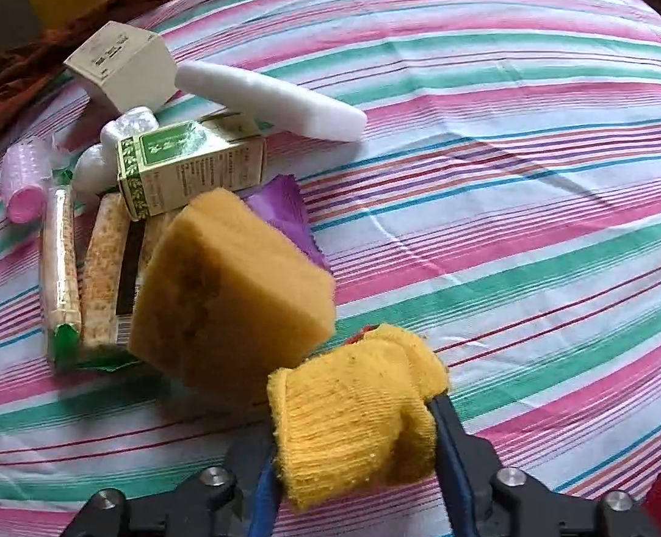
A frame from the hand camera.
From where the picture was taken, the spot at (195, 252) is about 10.9 cm away.
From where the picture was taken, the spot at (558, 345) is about 14.4 cm away.
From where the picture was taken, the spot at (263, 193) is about 16.3 cm away.
